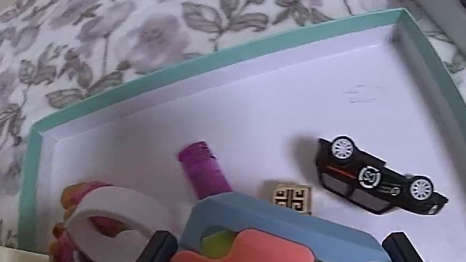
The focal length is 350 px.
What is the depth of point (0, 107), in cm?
28.7
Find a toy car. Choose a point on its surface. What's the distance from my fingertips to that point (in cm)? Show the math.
Where the fingertips would meet: pixel (278, 239), depth ≈ 12.9 cm
Toy car: pixel (348, 173), depth ≈ 16.7 cm
Ahead = object depth − fingertip depth = 16.7 − 12.9 = 3.8 cm
Right of the fingertips ≈ 3.5 cm
Down from the fingertips ≈ -2.2 cm
Total distance = √(ahead² + right² + down²) = √(3.8² + 3.5² + (-2.2)²) = 5.6 cm
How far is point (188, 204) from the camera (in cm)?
20.4
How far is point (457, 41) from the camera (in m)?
0.221
